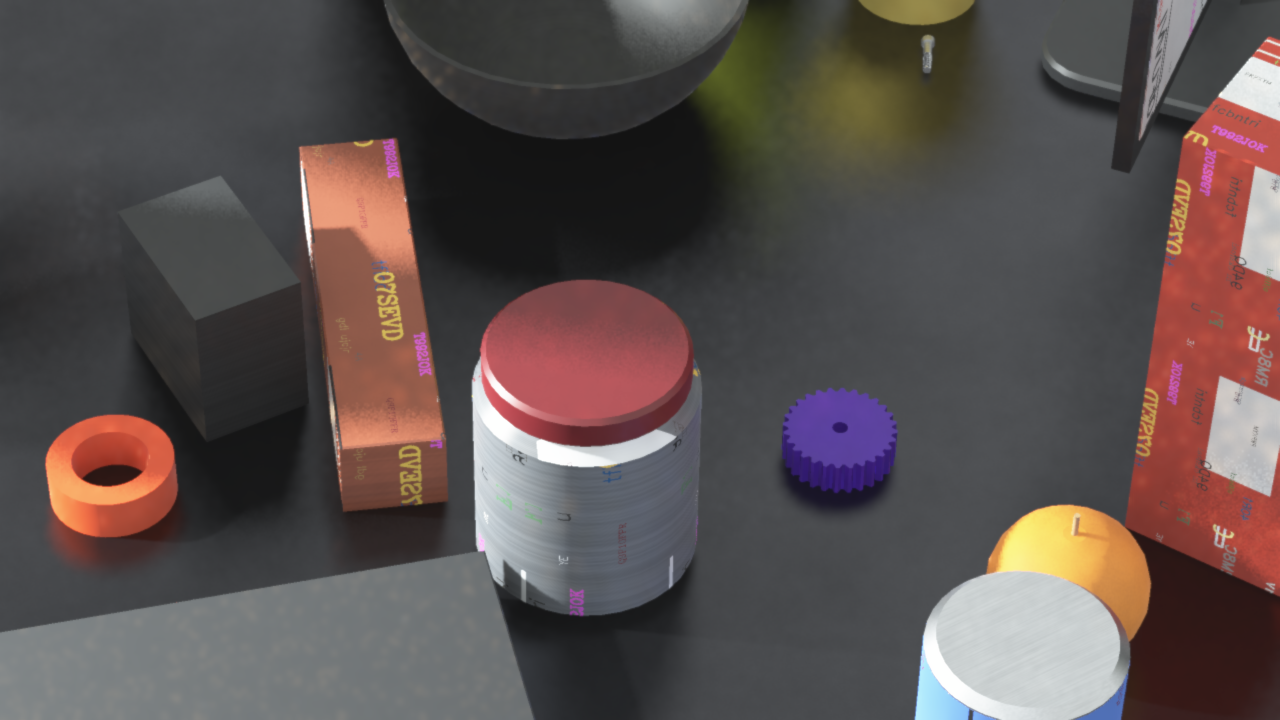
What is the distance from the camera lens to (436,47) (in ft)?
5.56

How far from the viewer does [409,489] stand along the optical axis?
1499 mm

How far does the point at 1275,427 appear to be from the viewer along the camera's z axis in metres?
1.42

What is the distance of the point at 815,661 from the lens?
56.95 inches

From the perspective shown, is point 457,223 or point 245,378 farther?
point 457,223

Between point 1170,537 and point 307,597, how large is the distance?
0.35m

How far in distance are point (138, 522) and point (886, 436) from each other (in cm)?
31.0

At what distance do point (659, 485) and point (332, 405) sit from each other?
0.17 meters

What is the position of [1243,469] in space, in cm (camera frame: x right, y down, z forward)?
(23.8, 4.3, 144.3)

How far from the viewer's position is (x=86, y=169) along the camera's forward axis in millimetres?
1658

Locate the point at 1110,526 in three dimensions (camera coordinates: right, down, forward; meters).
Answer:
(0.183, 0.065, 1.425)

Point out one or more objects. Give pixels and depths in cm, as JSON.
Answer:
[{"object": "jar", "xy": [587, 447], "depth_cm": 139.7}, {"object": "box", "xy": [373, 327], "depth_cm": 152.9}]

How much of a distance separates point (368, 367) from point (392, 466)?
1.88 inches

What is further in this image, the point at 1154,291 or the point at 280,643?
the point at 1154,291

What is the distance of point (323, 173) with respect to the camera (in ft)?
5.25

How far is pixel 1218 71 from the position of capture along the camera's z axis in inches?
67.09

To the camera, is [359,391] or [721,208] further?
[721,208]

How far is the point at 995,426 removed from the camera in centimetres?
154.4
